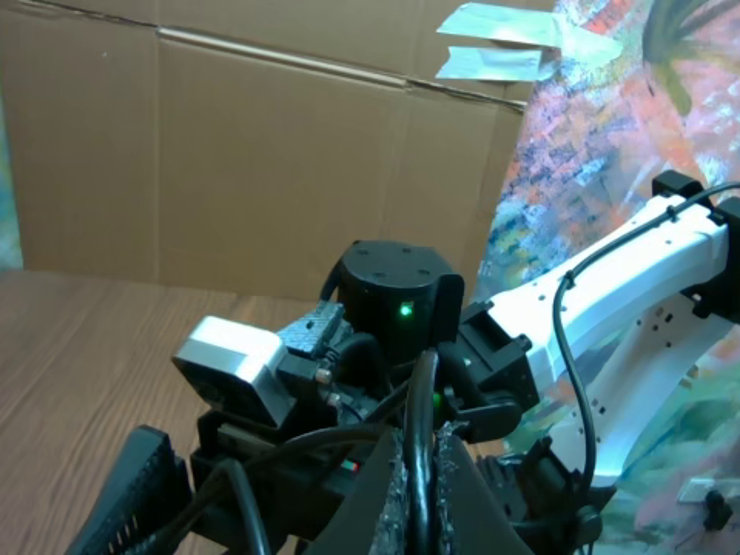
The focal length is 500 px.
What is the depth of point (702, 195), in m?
0.390
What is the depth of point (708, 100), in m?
0.963
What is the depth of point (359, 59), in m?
0.802
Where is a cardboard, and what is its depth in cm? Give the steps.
Location: (236, 139)
Endpoints: (11, 149), (512, 149)
Span in pixels = 512 - 11 = 501 px
Actual span ≈ 81.8 cm
Distance = focal length × actual span / span in pixels = 500 × 81.8 / 501 = 81.6 cm
